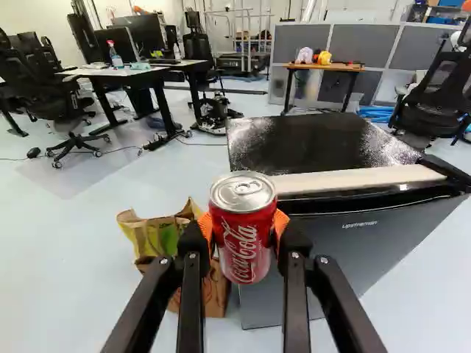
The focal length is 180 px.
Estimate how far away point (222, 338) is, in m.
0.77
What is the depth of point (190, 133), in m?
2.35
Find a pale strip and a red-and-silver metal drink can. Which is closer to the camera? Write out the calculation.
Pale strip: at (288, 184), depth ~ 33.3 cm
Red-and-silver metal drink can: at (249, 249), depth ~ 15.5 cm
Compare the depths: 15.5 < 33.3
Closer to the camera: red-and-silver metal drink can
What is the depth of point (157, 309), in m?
0.10
